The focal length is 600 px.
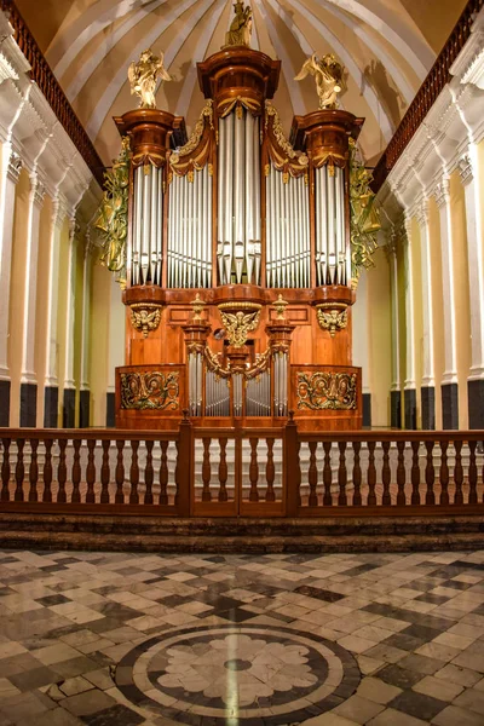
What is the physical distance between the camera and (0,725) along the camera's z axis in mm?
1948

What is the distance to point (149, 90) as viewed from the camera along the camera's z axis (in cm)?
898

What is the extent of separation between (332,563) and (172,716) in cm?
219

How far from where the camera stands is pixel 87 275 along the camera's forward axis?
10.9 m

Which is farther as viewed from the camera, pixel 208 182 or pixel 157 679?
pixel 208 182

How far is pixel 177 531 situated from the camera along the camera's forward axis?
450 centimetres

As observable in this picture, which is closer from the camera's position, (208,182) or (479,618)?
(479,618)

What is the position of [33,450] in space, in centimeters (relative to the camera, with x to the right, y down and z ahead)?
(-168, 70, 483)

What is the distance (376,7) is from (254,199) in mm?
3724

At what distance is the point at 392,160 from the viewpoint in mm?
9812

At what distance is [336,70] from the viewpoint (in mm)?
8969

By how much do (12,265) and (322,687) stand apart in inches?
263

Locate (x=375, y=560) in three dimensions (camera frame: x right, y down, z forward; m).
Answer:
(0.90, 1.34, 4.07)

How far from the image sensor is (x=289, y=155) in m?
8.76

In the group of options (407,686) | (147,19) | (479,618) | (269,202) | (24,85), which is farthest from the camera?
(147,19)

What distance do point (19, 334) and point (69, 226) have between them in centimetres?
276

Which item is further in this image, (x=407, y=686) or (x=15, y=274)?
(x=15, y=274)

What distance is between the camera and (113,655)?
2506mm

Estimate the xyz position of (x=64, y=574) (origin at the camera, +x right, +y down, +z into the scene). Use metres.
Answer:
(-1.10, 1.31, 3.72)

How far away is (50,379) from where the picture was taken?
8828 mm

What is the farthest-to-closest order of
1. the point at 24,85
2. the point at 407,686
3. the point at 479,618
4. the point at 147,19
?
the point at 147,19 > the point at 24,85 > the point at 479,618 > the point at 407,686

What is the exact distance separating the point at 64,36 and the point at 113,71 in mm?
1688

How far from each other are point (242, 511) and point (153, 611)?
165 cm
